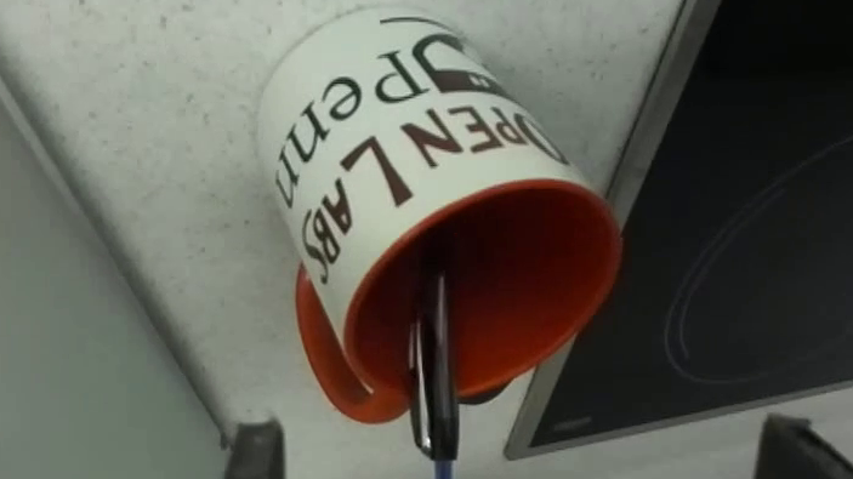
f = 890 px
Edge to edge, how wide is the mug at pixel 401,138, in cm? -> 8.3
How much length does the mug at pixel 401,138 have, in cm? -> 12.4
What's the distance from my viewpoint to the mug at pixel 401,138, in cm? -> 23.8
